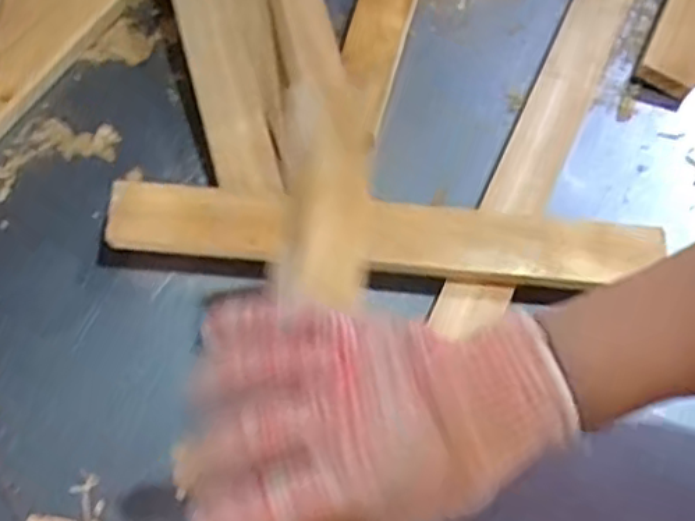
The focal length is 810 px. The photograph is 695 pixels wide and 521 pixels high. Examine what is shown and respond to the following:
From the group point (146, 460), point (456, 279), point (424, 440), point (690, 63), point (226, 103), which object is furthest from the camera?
point (690, 63)

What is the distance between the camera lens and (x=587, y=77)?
0.758 m

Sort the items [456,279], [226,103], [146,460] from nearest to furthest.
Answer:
[146,460]
[456,279]
[226,103]

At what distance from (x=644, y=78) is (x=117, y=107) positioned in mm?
493

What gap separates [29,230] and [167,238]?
141 mm

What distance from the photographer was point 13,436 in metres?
0.585

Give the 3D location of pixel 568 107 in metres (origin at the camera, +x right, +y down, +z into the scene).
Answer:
(0.199, -0.137, 0.741)

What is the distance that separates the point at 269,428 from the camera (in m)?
0.354

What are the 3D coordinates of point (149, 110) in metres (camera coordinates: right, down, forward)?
(-0.185, -0.140, 0.750)

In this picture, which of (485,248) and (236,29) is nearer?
(485,248)

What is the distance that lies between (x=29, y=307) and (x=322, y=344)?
357 mm

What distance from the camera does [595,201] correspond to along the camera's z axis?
0.687 m

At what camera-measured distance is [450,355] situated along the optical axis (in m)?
0.393

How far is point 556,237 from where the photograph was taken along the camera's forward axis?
63.6 cm

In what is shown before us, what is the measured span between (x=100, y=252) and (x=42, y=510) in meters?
0.209

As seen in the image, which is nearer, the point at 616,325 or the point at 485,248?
the point at 616,325

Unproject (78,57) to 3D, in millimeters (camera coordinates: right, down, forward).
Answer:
(-262, -197, 777)

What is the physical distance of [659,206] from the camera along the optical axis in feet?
2.286

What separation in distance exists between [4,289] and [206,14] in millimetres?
313

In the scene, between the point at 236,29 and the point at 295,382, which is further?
the point at 236,29

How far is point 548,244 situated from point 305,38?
0.946ft

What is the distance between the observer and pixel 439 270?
0.626m

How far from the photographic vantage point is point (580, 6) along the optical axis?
803mm
